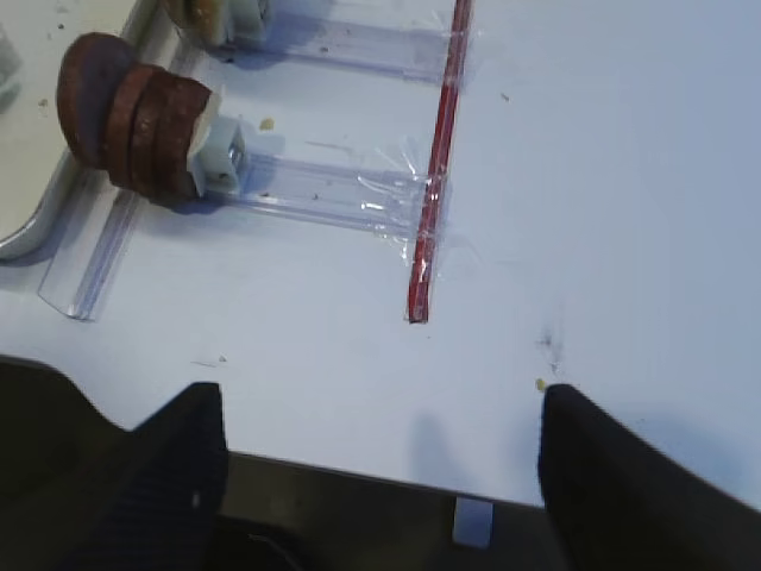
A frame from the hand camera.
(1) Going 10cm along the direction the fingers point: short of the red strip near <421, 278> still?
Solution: yes
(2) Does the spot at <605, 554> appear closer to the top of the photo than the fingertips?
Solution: No.
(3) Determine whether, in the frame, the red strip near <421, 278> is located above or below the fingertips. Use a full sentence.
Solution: In the frame, the red strip near <421, 278> is above the fingertips.
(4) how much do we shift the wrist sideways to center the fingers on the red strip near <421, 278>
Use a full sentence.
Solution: The lateral move that lines the hand up with the red strip near <421, 278> is 2.1cm right.
